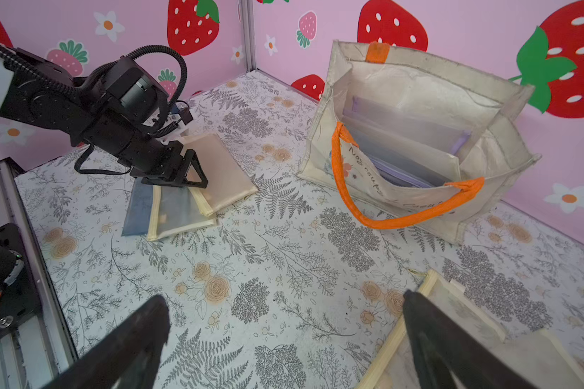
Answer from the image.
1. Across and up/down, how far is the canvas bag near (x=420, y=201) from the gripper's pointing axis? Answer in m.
right 0.180; down 0.086
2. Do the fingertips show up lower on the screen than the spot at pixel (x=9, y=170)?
yes
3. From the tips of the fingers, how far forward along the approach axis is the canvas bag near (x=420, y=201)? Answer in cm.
21.1
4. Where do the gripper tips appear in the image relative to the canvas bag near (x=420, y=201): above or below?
below
